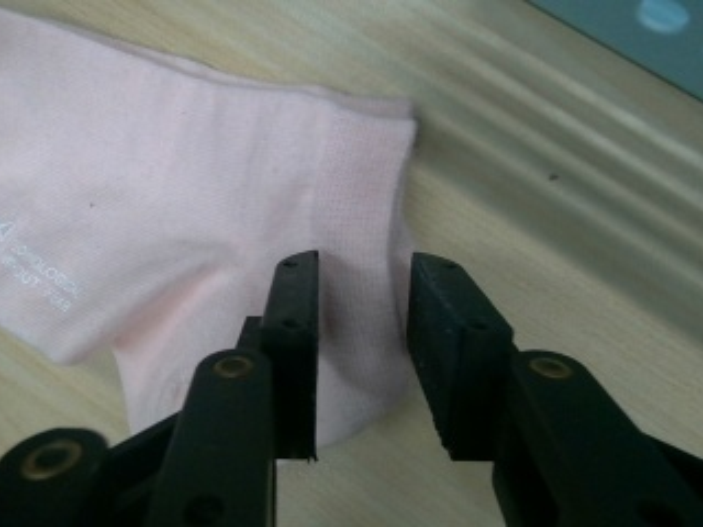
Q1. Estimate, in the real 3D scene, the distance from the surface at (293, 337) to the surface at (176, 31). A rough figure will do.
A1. 10 centimetres

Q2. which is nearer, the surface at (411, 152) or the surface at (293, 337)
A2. the surface at (293, 337)

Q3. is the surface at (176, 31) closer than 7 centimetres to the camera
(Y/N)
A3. N

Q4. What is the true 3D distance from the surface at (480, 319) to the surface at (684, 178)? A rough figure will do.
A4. 8 centimetres

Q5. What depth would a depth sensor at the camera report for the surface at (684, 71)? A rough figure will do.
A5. 11 centimetres

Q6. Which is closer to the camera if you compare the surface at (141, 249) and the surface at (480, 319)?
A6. the surface at (480, 319)

